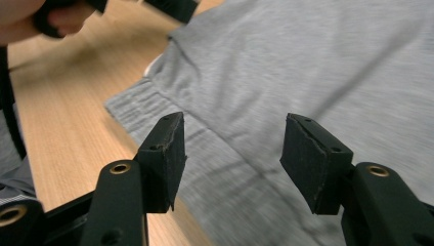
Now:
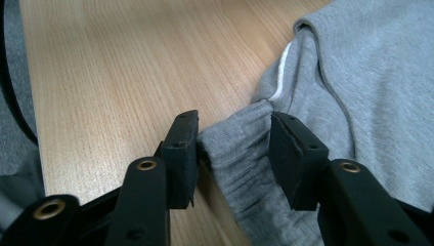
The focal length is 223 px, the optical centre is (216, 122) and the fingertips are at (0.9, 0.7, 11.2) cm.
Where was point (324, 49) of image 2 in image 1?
[184, 45]
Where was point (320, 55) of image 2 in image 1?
[182, 49]
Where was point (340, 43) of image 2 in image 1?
[198, 38]
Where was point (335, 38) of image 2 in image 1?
[192, 37]
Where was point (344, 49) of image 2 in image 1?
[204, 40]
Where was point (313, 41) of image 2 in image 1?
[174, 44]
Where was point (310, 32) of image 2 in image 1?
[172, 40]
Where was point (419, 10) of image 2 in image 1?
[265, 2]
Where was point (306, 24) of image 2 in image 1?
[170, 36]
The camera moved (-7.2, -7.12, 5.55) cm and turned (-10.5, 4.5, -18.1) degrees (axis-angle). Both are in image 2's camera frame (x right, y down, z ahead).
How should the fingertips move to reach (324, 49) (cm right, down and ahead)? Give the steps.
Match in image 1: (184, 45)
Lens distortion: small
Without the rotation = (184, 45) rotated by (10.5, -4.5, 18.1) degrees = (198, -15)
Disparity in x = 198 - 324 = -126 px
Pixels from centre = 198 - 216 = -18 px
Depth = (focal length · move right - pixels from centre · move ahead) / disparity = (223 · (-7.2) - (-18) · 5.55) / (-126) = (-1605.6 - (-99.9)) / (-126) = -1505.7 / (-126) = 12.0 cm
Right of the camera = (x - centre x) · depth / focal length = (324 - 216) · 12.0 / 223 = 5.8 cm
Down from the camera = (y - centre y) · depth / focal length = (49 - 122) · 12.0 / 223 = -3.9 cm
From the fingertips = (right, down, depth) - fingertips = (5.8, -3.9, 12.0) - (0.9, 0.7, 11.2) = (4.9, -4.6, 0.8) cm
Between the fingers? no
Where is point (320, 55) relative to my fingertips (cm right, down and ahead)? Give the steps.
Match in image 1: (182, 49)
Lens distortion: small
Without the rotation = (182, 49) rotated by (10.5, -4.5, 18.1) degrees = (194, -11)
Disparity in x = 194 - 320 = -126 px
Pixels from centre = 194 - 216 = -22 px
Depth = (focal length · move right - pixels from centre · move ahead) / disparity = (223 · (-7.2) - (-22) · 5.55) / (-126) = (-1605.6 - (-122.1)) / (-126) = -1483.5 / (-126) = 11.8 cm
Right of the camera = (x - centre x) · depth / focal length = (320 - 216) · 11.8 / 223 = 5.5 cm
Down from the camera = (y - centre y) · depth / focal length = (55 - 122) · 11.8 / 223 = -3.5 cm
From the fingertips = (right, down, depth) - fingertips = (5.5, -3.5, 11.8) - (0.9, 0.7, 11.2) = (4.6, -4.2, 0.6) cm
Between the fingers? no
